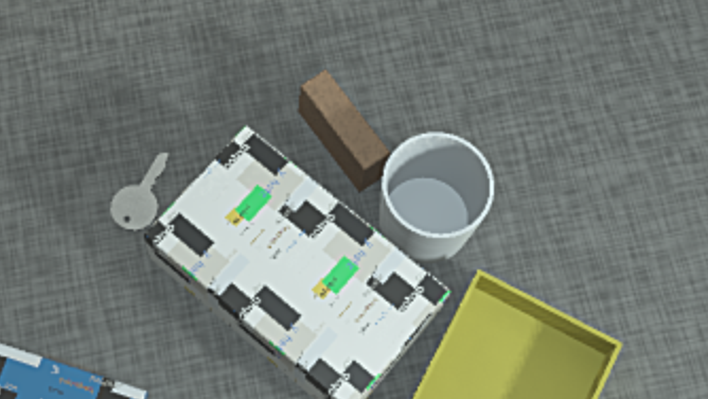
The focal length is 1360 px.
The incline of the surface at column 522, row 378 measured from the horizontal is 0°.
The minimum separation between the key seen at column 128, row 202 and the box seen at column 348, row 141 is 8 cm.
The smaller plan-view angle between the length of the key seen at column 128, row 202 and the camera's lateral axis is 82°.
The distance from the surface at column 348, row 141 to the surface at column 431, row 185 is 6 cm.
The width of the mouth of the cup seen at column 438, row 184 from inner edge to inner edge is 5 cm.
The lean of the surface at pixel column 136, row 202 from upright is 90°.
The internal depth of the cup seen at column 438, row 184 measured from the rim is 6 cm.
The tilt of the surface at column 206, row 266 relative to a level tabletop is 1°.
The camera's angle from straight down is 19°.
